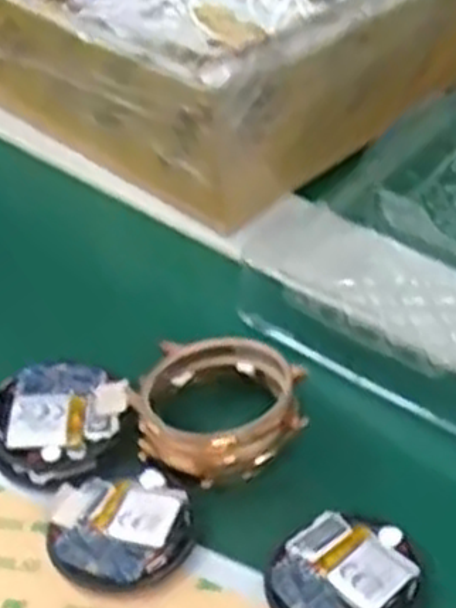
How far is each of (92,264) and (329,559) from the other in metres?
0.508

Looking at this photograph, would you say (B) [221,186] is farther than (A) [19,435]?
Yes

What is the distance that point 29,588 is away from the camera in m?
0.279

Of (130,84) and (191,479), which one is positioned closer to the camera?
(191,479)

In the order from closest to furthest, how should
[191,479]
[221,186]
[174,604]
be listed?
[174,604] → [191,479] → [221,186]

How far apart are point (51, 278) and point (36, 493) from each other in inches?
18.50

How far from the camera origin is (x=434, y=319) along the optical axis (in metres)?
0.337

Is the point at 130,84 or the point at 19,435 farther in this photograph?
the point at 130,84

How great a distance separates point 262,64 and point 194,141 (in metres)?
0.035

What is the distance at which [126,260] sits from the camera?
749 mm

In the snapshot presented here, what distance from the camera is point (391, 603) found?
25.3 cm

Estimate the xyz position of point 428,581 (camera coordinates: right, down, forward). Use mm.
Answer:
(55, 75, 263)

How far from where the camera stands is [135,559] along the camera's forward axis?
273mm

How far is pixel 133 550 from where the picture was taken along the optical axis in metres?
0.274

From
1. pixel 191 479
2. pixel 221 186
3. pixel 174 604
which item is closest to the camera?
pixel 174 604

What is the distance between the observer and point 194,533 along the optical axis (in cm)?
28.0

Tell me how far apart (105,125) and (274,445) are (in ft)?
0.573

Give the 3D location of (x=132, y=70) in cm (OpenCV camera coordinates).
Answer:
(-3.3, -8.1, 37.4)

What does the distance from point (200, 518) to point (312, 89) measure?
17.1cm

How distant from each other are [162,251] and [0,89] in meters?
0.282

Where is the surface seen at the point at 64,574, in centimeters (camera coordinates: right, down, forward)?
(-4.6, 7.6, 27.6)

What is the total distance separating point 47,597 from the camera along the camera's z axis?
27.4 centimetres

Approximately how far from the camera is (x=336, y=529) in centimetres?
27.4
